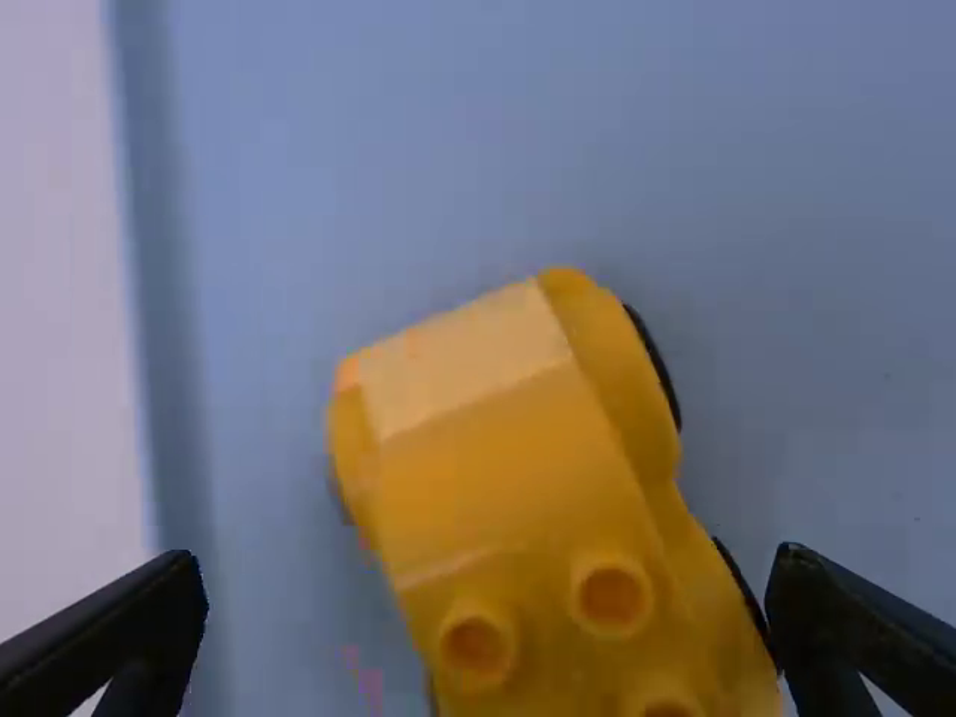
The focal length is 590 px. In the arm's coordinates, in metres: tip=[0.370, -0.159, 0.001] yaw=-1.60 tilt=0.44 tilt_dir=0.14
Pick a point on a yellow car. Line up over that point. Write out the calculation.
Yellow car: at (499, 484)
Spot straight below the gripper: (484, 580)
Offset right in the image ≈ 0.003 m
Offset up in the image ≈ 0.018 m
Image right, in the arm's axes = (cos(yaw), sin(yaw)) = (cos(-1.60), sin(-1.60)) = (-0.029, -1.000)
Image up, in the arm's axes = (-sin(yaw), cos(yaw)) = (1.000, -0.029)
Move = offset right × image right + offset up × image up = 0.003 × (-0.029, -1.000) + 0.018 × (1.000, -0.029) = (0.018, -0.004) m
New position = tip + move = (0.370, -0.159) + (0.018, -0.004) = (0.388, -0.163) m
Length of the move = √(0.018² + (-0.004)²) = 0.018 m
Lined up to begin with (within 0.02 m)? 0.018 < 0.02, so yes
